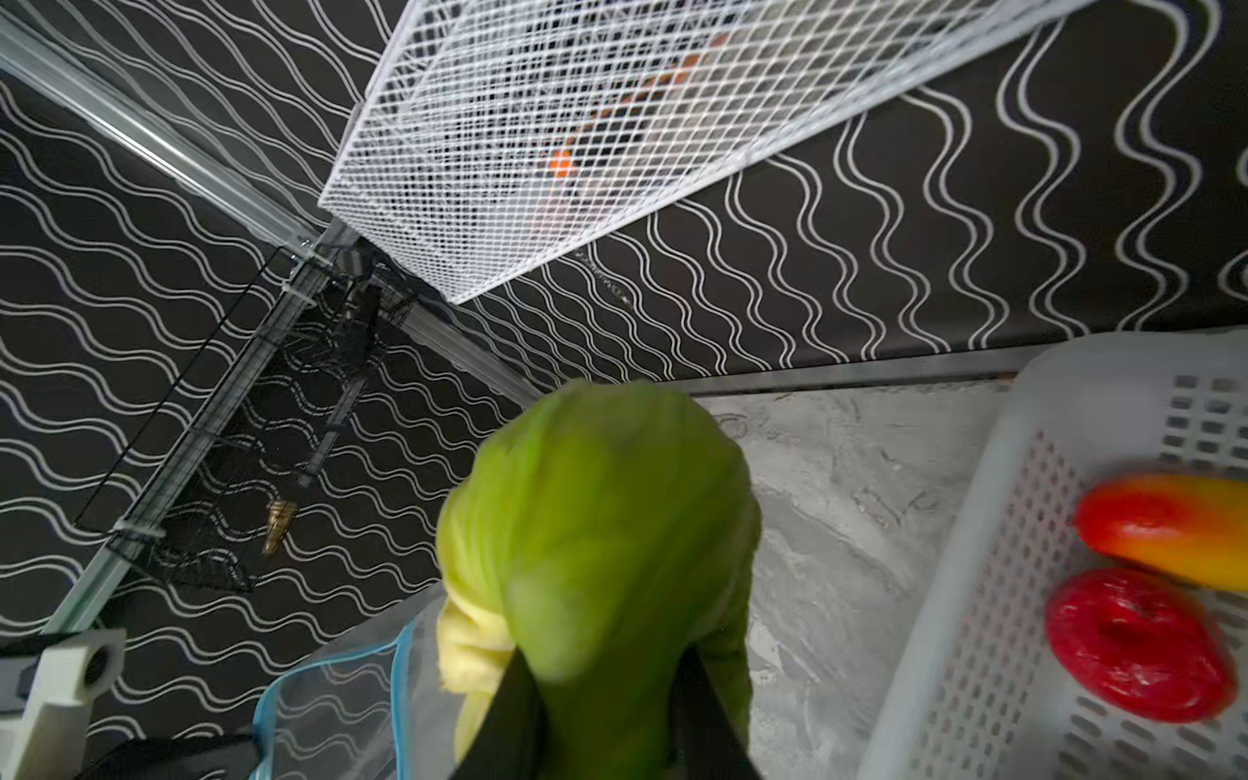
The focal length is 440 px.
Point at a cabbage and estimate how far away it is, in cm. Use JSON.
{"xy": [600, 521], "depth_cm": 7.4}
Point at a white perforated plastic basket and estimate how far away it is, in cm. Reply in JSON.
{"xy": [548, 117], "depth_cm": 17.7}
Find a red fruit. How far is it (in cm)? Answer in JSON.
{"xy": [1098, 632], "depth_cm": 20.9}
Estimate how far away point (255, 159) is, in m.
0.516
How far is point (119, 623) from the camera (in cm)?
47.2
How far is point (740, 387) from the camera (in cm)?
51.4
